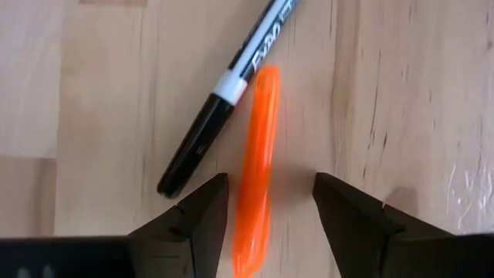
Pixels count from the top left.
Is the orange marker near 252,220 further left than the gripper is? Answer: yes
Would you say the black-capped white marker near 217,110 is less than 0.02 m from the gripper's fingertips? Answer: no
